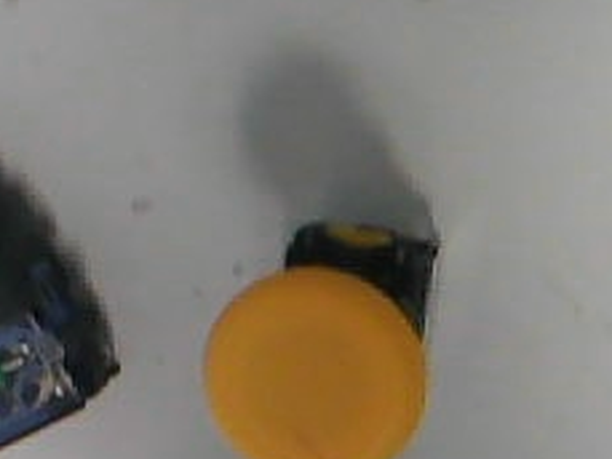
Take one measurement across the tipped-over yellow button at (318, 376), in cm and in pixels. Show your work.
Physical size ≈ 3.8 cm
Opposite edges: (207, 376), (426, 376)
Size in the image = 426 − 207 = 219 px
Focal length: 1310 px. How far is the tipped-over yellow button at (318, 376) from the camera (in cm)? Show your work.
Depth = focal length × physical size ÷ size in the image = 1310 × 3.8 ÷ 219 = 22.7 cm
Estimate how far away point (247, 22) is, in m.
0.29
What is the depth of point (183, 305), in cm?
30.4
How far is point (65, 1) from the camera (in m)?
0.30
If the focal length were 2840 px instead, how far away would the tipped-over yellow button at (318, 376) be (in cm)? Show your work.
Depth = focal length × physical size ÷ size in the image = 2840 × 3.8 ÷ 219 = 49.3 cm
